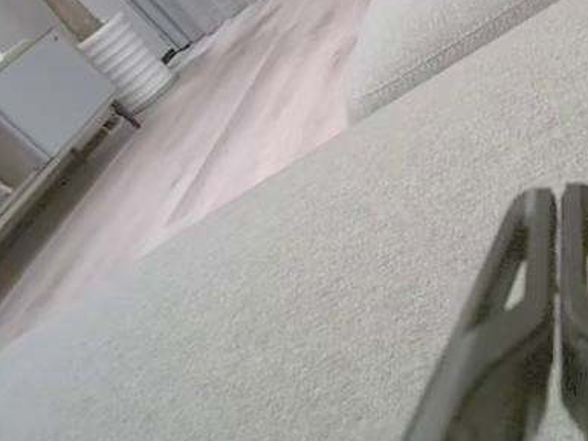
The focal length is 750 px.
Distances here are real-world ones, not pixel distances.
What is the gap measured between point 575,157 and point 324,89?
1.812m

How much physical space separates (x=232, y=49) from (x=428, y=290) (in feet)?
10.551

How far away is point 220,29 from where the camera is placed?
399.4 cm

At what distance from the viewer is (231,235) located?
1.567 ft

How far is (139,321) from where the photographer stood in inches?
18.62

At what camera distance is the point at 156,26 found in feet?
14.145

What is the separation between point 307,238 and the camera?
0.388m

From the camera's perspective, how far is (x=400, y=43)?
667 mm

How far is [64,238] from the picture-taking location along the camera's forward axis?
269.4 centimetres

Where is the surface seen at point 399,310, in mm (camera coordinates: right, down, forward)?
(38, 33, 282)

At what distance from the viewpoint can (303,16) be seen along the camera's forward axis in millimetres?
2975

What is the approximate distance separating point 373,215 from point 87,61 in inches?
121.38

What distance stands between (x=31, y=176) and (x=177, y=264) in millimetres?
2591

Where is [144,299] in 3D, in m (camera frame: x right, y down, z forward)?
(-0.083, 0.046, 0.502)

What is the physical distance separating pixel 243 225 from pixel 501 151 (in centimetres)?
20.7

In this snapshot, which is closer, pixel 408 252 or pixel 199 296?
pixel 408 252

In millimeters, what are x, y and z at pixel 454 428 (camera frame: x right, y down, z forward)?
(14, 19, 69)

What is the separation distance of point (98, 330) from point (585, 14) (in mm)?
343

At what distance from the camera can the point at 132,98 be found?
141.47 inches

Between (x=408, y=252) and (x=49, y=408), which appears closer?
(x=408, y=252)
